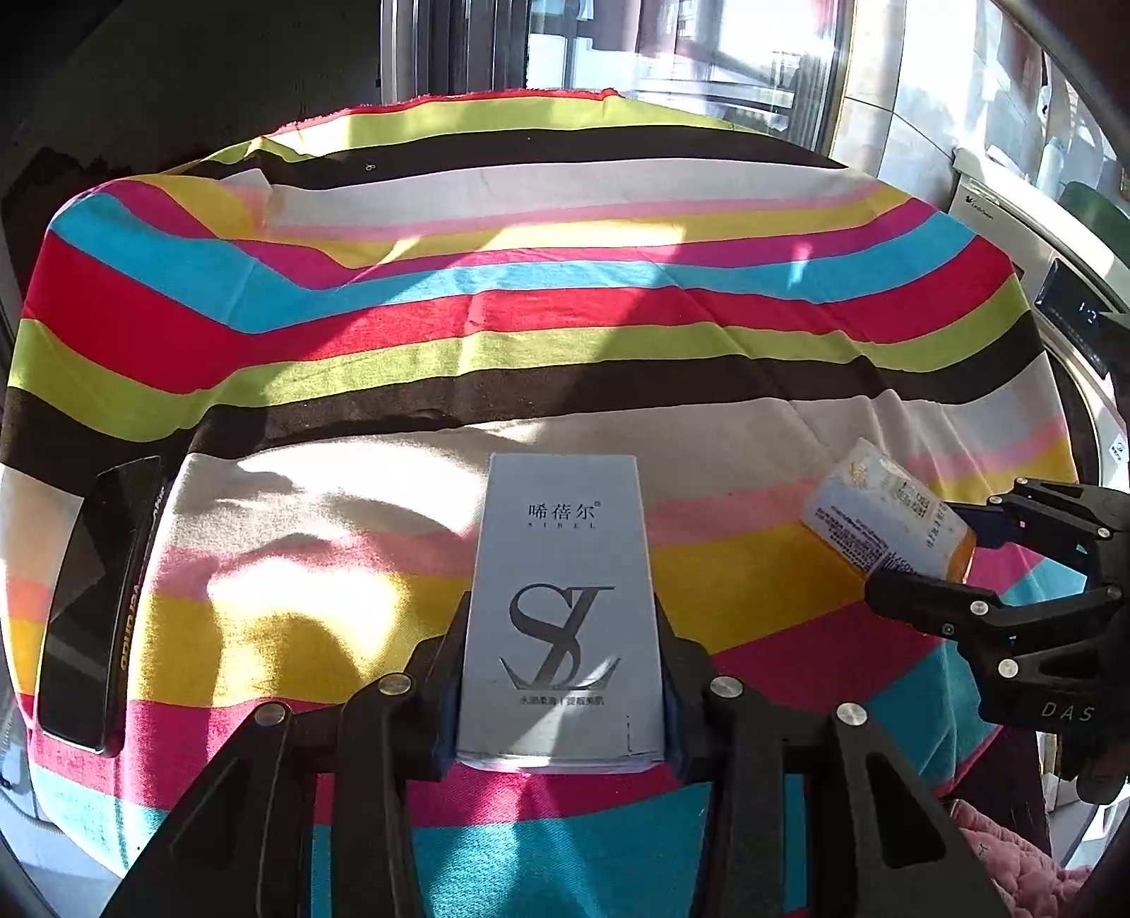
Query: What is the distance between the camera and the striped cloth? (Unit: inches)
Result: 12.4
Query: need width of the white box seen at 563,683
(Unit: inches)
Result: 1.7
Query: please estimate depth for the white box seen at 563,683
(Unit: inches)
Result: 3.4
